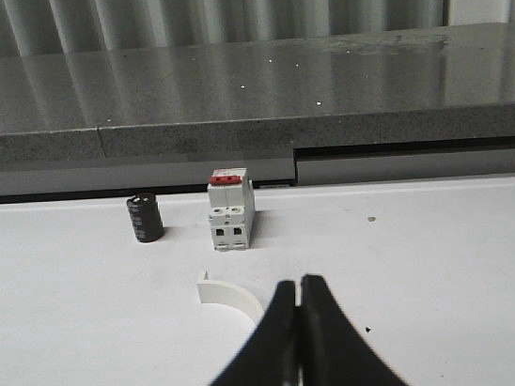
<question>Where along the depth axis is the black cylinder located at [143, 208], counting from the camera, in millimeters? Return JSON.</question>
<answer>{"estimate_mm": 484}</answer>
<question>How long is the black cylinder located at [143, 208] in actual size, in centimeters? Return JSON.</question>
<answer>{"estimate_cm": 5.3}</answer>
